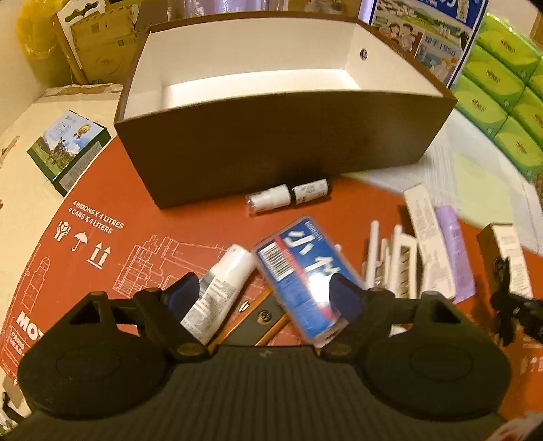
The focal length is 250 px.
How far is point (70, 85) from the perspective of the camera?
2.887ft

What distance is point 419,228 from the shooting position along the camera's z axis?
0.223 m

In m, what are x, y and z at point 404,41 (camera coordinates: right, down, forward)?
(0.295, -0.368, 0.381)

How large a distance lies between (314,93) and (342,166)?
11.4 centimetres

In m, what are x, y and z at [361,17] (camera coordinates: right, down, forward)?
(0.196, -0.401, 0.369)

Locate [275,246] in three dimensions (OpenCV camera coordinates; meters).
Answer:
(0.007, 0.022, 0.181)

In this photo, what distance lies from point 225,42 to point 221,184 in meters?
0.248

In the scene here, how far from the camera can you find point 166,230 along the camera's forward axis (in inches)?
9.42

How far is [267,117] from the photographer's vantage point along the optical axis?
180 millimetres

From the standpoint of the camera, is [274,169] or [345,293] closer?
[345,293]

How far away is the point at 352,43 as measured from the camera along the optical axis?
1.164 feet

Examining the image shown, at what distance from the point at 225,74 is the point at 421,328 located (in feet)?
1.403

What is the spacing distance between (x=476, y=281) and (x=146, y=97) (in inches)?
17.72

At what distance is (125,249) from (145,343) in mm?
199

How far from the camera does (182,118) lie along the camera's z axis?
0.162 meters

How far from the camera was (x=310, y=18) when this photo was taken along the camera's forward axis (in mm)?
307

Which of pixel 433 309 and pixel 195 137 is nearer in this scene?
pixel 433 309

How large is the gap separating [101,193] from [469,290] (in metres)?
0.447

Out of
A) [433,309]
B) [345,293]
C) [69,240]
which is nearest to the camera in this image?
[433,309]

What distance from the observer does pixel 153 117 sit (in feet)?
0.499

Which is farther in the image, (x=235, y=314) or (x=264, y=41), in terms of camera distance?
(x=264, y=41)

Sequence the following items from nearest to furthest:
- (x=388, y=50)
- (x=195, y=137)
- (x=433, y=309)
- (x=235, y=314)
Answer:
1. (x=433, y=309)
2. (x=195, y=137)
3. (x=235, y=314)
4. (x=388, y=50)

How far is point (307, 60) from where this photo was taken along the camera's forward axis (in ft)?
1.251
